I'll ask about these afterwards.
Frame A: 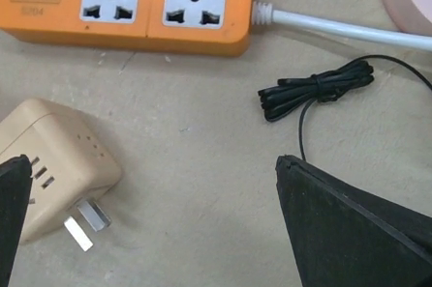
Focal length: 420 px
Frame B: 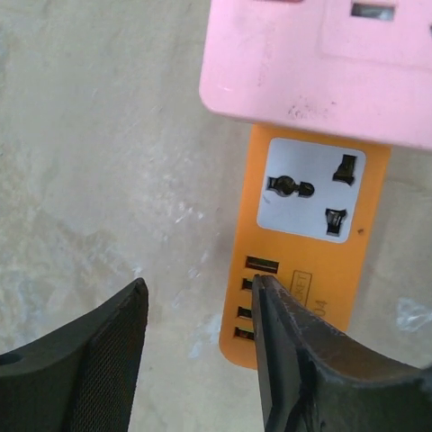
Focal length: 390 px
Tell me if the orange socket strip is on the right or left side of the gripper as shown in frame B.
right

